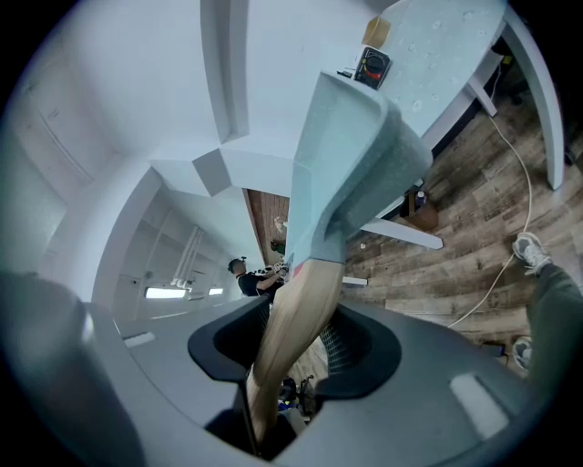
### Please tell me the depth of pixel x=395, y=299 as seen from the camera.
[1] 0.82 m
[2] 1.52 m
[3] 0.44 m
1

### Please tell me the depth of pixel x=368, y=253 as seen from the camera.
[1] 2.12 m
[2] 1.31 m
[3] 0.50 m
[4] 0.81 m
2

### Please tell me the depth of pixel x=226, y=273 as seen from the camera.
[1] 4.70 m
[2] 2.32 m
1

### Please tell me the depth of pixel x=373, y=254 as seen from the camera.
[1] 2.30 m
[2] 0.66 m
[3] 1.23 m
3

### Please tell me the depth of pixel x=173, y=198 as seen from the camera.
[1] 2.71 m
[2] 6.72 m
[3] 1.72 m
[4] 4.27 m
3

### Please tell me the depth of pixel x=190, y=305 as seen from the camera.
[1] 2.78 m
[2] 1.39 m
1

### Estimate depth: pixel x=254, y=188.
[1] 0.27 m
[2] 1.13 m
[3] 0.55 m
2

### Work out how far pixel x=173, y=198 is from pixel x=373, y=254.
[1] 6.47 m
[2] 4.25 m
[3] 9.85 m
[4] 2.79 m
4

